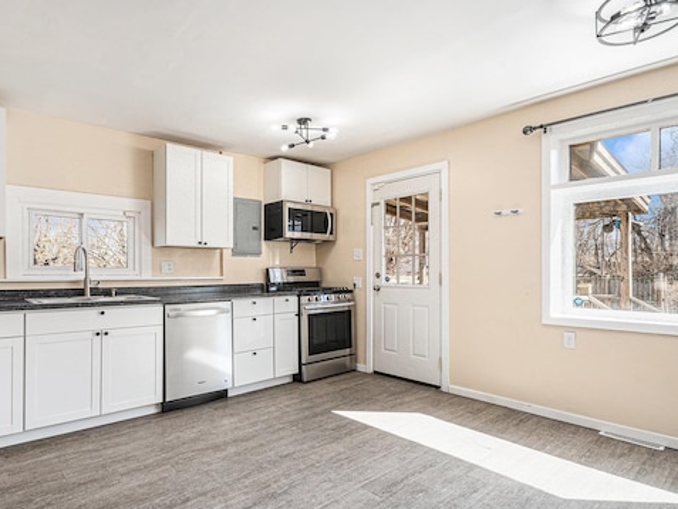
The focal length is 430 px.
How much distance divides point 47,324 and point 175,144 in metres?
2.15

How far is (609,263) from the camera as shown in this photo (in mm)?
3450

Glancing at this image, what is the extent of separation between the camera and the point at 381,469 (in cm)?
259

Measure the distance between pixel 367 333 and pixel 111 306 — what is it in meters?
2.79

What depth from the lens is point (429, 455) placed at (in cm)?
281

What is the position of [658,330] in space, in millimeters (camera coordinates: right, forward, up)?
(2121, 3068, -508)

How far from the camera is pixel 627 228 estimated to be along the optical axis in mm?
3349

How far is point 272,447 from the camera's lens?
9.39 ft

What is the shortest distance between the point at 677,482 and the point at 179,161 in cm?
428

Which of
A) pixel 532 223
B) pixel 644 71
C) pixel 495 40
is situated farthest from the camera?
pixel 532 223

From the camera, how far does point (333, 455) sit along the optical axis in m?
2.76

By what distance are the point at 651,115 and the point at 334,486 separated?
3.20 metres

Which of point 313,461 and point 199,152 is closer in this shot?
point 313,461

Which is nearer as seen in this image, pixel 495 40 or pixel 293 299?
pixel 495 40

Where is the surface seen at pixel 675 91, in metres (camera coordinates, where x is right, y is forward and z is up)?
(2.21, 3.02, 1.08)

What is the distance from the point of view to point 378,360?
4.86 m

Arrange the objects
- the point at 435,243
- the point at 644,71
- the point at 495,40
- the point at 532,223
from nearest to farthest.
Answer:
1. the point at 495,40
2. the point at 644,71
3. the point at 532,223
4. the point at 435,243

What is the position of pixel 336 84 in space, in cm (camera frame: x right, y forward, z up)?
(-3, 313, 124)

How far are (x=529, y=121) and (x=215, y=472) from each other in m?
3.52

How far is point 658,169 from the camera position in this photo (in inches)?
124

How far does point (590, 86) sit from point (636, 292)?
154 cm

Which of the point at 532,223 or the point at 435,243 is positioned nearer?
the point at 532,223

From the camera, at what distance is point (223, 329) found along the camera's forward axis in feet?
12.7
